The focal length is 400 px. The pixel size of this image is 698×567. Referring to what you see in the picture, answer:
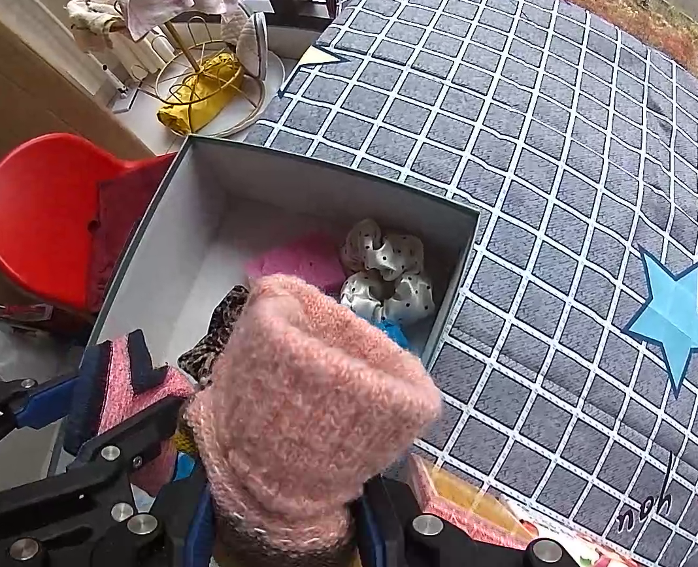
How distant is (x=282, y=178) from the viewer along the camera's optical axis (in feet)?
0.936

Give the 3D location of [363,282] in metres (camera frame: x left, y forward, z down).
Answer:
(-0.010, 0.285, -0.001)

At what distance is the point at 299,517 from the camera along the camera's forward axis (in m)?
0.081

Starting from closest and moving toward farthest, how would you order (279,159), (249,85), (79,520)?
1. (79,520)
2. (279,159)
3. (249,85)

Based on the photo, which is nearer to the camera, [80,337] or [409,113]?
[409,113]

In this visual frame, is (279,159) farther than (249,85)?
No

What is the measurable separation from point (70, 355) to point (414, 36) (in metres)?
1.141

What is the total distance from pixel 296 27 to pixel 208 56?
11.06 inches

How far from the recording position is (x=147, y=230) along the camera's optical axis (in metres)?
0.253

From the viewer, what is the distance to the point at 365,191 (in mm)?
257

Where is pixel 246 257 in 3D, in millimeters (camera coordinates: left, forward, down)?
(86, 337, -24)

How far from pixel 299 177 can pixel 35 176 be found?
571 millimetres

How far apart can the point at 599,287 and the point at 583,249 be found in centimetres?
3.5

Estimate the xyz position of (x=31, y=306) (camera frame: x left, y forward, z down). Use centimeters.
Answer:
(76.2, 75.9, 2.6)

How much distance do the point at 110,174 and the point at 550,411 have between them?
803 millimetres

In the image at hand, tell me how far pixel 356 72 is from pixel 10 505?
1.418 feet

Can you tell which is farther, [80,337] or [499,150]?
[80,337]

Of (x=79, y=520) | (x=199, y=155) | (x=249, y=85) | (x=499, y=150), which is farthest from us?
(x=249, y=85)

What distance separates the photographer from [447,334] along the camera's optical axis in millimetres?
305

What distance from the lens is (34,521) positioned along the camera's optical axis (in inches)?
3.02

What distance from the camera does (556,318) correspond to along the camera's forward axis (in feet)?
0.986

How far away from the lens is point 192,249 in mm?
318

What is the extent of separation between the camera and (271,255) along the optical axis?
31.5cm
